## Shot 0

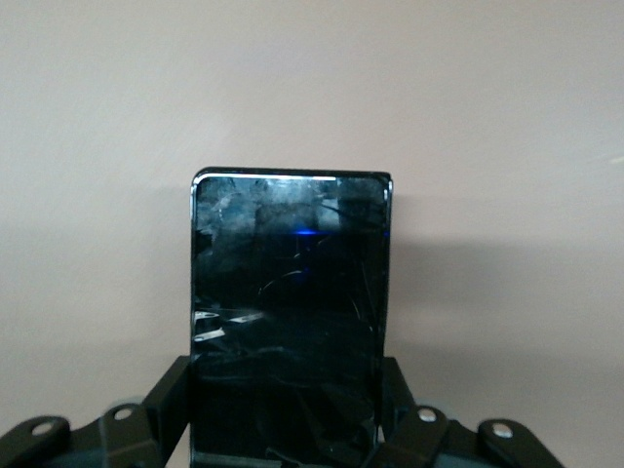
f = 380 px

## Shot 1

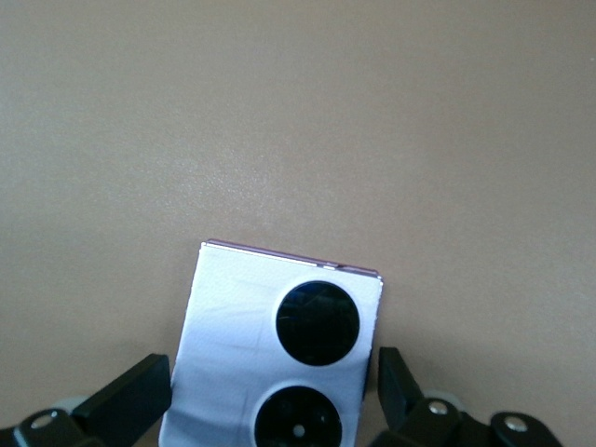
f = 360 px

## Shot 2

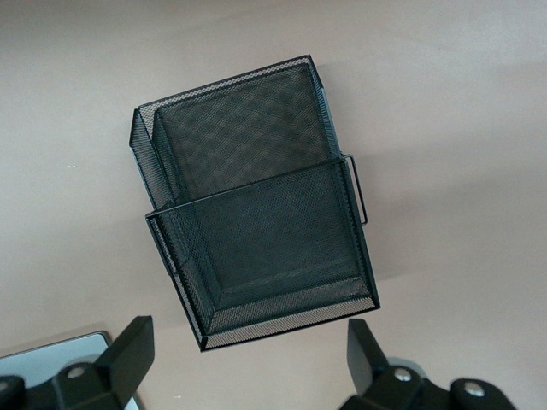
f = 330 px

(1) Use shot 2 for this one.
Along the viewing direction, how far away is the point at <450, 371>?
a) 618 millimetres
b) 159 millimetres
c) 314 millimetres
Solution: a) 618 millimetres
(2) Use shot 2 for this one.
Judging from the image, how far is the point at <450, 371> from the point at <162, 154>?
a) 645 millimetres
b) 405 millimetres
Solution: a) 645 millimetres
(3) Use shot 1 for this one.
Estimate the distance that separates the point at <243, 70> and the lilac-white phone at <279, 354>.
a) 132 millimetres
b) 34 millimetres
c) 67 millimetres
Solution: a) 132 millimetres
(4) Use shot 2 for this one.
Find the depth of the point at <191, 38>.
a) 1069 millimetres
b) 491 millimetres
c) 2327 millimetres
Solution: b) 491 millimetres
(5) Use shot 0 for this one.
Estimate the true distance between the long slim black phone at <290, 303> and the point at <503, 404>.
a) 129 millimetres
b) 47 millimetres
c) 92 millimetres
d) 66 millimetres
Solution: a) 129 millimetres
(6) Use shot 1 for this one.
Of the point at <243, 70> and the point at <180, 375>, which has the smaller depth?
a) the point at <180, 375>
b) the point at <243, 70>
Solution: a) the point at <180, 375>
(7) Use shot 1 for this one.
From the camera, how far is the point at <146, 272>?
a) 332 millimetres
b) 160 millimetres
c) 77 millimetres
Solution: b) 160 millimetres
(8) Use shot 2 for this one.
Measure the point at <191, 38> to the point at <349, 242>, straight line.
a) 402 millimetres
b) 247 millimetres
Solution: a) 402 millimetres
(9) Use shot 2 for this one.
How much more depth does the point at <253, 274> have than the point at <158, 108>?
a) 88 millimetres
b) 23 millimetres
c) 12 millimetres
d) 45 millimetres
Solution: a) 88 millimetres
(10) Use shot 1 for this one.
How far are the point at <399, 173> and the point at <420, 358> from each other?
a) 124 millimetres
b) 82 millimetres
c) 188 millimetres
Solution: b) 82 millimetres
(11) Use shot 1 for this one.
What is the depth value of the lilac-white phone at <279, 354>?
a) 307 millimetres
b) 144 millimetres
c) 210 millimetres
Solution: b) 144 millimetres
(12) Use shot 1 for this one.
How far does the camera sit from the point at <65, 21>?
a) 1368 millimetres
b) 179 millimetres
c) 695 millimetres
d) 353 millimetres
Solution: b) 179 millimetres
